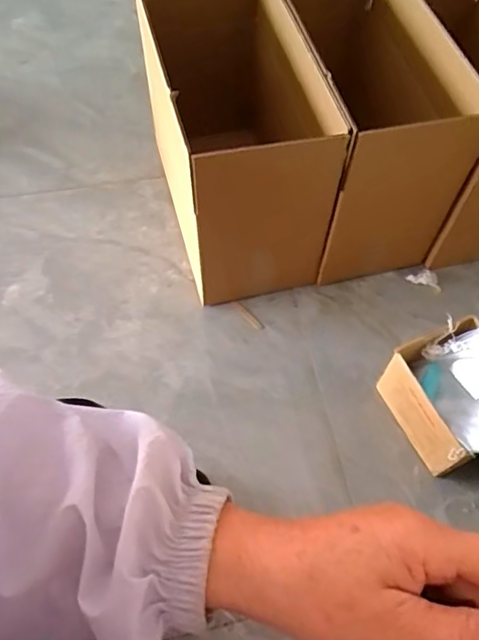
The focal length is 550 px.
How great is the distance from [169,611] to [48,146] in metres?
1.126

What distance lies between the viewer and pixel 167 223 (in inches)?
42.43

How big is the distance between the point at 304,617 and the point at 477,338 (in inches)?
24.85

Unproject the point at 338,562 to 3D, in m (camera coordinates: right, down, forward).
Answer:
(0.042, 0.101, 0.234)

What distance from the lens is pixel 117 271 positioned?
3.324 feet

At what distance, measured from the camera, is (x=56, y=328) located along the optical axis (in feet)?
3.159

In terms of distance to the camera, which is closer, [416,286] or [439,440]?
[439,440]

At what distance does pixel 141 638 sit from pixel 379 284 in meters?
0.836

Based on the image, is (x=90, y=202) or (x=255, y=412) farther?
(x=90, y=202)

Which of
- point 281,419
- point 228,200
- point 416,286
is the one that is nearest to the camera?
point 228,200

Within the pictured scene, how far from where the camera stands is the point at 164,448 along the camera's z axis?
0.282m

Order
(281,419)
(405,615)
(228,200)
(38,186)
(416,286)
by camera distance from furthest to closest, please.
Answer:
(38,186), (416,286), (281,419), (228,200), (405,615)

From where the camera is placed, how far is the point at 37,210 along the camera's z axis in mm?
1090

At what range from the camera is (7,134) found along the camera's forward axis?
3.812ft

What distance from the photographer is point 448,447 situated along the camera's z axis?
74.6cm

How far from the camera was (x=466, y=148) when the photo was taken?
2.437 ft

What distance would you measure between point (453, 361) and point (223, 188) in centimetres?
41.9

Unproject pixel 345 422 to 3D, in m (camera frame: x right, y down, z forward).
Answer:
(0.170, 0.160, 0.875)

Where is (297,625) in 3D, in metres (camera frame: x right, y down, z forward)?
(0.024, 0.125, 0.233)

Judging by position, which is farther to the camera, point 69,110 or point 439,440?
point 69,110

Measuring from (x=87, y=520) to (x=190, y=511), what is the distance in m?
0.045

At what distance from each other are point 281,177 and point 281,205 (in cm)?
6.9

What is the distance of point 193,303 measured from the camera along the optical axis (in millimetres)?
972
